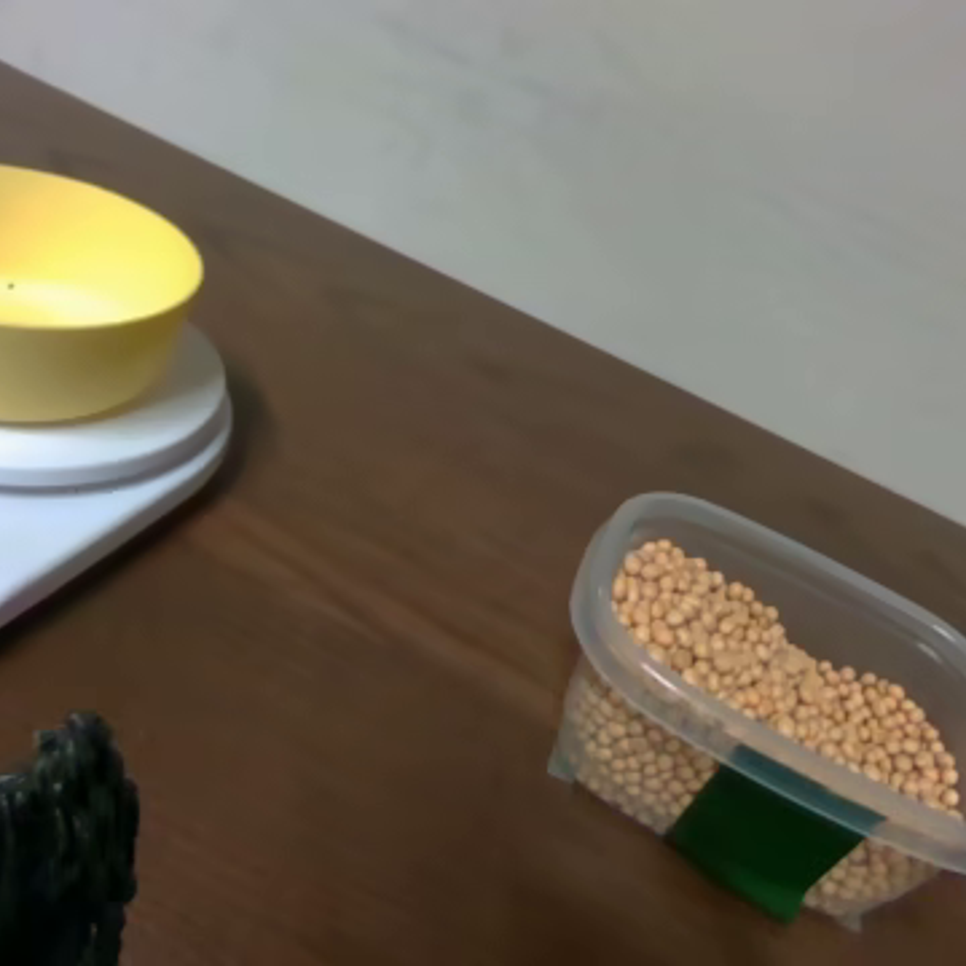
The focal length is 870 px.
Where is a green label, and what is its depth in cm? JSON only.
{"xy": [766, 846], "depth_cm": 26.6}
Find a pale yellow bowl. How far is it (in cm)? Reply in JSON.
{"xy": [6, 280], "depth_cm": 33.8}
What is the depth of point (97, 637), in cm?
28.1
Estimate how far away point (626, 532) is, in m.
0.307
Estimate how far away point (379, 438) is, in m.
0.430
